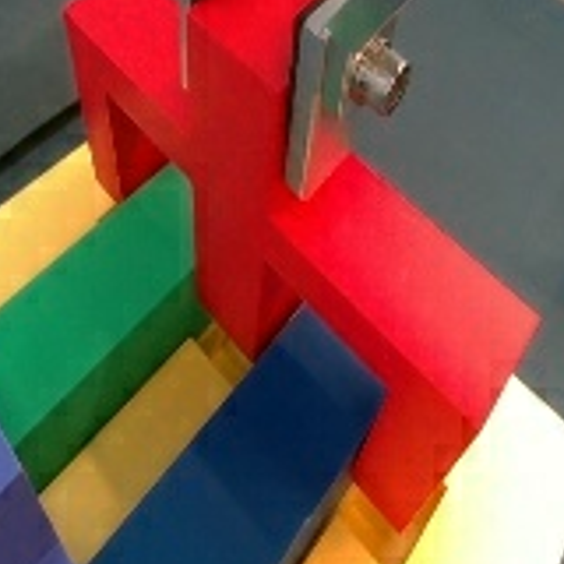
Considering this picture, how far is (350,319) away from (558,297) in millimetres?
220

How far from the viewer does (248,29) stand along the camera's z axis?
0.12 metres

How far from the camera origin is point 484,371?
129 mm

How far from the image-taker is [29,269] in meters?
0.22

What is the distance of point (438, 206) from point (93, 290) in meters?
0.22

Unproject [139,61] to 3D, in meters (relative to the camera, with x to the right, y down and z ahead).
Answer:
(-0.043, -0.050, 0.160)

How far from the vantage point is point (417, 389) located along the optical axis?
0.430 feet

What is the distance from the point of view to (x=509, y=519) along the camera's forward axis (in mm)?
196

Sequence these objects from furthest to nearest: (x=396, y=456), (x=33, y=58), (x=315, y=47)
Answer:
(x=33, y=58) > (x=396, y=456) > (x=315, y=47)

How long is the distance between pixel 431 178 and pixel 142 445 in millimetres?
229

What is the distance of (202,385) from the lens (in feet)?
0.68

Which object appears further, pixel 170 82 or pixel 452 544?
pixel 452 544

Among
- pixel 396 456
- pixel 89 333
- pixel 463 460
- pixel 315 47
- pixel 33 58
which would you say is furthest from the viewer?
pixel 33 58

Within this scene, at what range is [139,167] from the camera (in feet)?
0.70

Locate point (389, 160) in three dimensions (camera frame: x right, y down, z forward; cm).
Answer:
(6.7, -5.8, 35.3)

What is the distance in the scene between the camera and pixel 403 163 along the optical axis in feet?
1.16

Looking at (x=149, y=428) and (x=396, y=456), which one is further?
(x=149, y=428)

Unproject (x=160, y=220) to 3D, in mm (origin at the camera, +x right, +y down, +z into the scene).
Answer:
(-46, -18, 206)

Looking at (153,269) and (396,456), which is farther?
(153,269)

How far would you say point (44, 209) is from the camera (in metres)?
0.24

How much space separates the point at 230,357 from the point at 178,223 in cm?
5.7

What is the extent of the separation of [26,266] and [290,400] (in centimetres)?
12.3

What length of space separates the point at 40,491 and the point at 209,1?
0.445 feet
